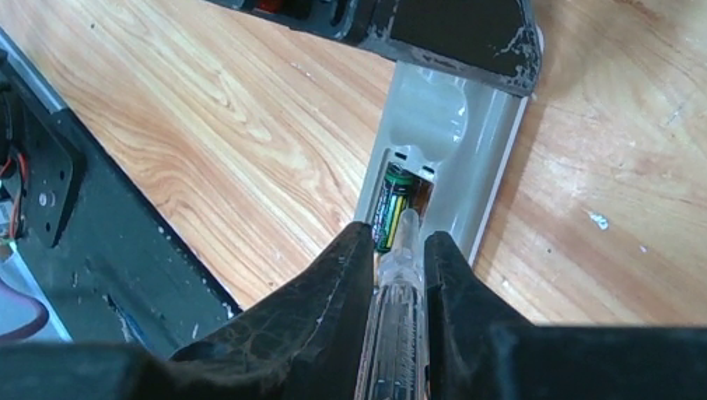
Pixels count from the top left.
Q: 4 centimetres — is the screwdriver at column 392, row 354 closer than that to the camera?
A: No.
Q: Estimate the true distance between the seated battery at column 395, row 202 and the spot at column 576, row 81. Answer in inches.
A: They're about 2.8 inches apart.
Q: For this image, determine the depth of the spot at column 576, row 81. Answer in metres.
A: Estimated at 0.183 metres.
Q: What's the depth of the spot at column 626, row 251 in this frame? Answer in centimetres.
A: It's 17.7 centimetres away.
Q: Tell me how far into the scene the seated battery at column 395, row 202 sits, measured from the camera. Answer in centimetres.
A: Approximately 20.1 centimetres.
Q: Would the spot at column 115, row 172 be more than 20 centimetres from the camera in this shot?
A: Yes.
